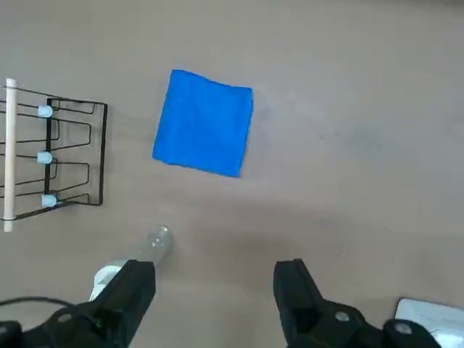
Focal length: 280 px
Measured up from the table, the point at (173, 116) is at 2.1 cm.
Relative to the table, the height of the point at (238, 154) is 1.6 cm.
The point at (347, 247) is 0.0 cm above the table.
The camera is 59.7 cm above the table.
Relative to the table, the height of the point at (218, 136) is 1.5 cm.
